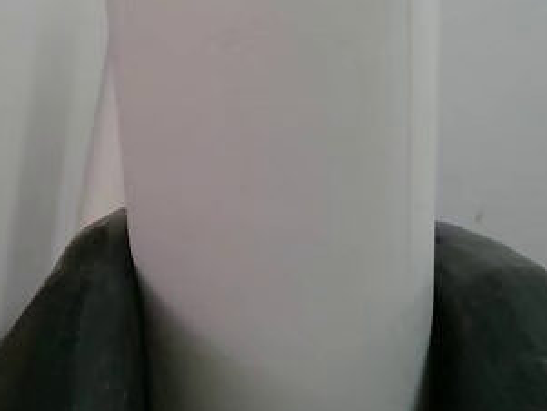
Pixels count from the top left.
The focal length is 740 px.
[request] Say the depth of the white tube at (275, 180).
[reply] It's 6.6 centimetres away.
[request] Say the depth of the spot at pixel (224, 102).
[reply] It's 6.6 centimetres away.
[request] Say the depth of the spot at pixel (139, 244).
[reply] It's 7.5 centimetres away.
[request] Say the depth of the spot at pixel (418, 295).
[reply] It's 7.2 centimetres away.
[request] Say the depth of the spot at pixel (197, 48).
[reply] It's 6.7 centimetres away.
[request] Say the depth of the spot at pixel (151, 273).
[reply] It's 7.4 centimetres away.
